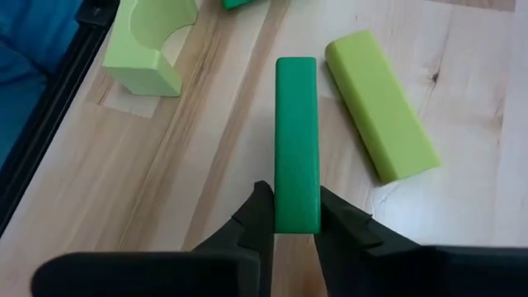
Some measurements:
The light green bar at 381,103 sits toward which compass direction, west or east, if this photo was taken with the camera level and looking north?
east
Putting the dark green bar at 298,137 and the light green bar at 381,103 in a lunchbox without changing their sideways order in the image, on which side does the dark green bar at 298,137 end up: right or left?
left
